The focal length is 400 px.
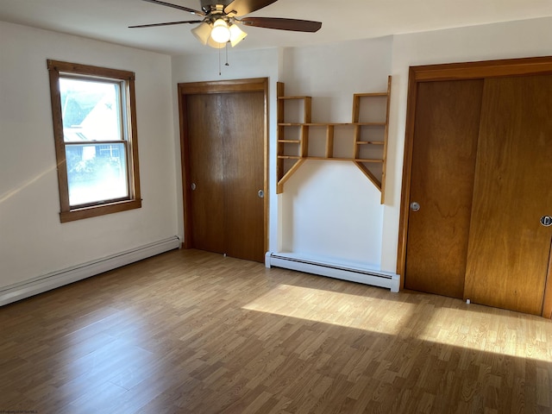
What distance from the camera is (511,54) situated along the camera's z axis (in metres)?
3.34

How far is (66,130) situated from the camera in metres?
4.11

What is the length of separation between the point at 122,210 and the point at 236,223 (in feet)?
4.50

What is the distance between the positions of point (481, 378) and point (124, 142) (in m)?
4.23

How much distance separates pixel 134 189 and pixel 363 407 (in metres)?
3.62

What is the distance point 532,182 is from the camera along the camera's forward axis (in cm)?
344

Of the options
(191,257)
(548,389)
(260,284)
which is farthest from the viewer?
(191,257)

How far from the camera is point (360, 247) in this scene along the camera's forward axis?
443cm

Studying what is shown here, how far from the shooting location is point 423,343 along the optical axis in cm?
311

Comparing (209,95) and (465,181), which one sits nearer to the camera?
(465,181)

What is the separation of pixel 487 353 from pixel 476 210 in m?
1.30

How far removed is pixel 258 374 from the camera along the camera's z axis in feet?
8.89

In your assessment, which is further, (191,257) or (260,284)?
(191,257)

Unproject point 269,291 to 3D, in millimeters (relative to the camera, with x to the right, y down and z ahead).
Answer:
(-66, 863, 4121)

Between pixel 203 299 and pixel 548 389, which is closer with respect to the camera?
pixel 548 389

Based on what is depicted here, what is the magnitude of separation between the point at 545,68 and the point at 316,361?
294 cm

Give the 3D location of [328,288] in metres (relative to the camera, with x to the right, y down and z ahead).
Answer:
(0.55, 0.85, 4.21)

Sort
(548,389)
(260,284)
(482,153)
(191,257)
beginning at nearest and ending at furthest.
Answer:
(548,389) < (482,153) < (260,284) < (191,257)

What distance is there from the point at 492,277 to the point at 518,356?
36.6 inches

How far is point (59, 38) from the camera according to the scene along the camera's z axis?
3910 mm

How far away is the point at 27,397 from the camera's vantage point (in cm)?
245

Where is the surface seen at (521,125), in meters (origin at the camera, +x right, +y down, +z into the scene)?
(2.09, -0.69, 3.42)

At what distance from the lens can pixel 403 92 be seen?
3.84 metres
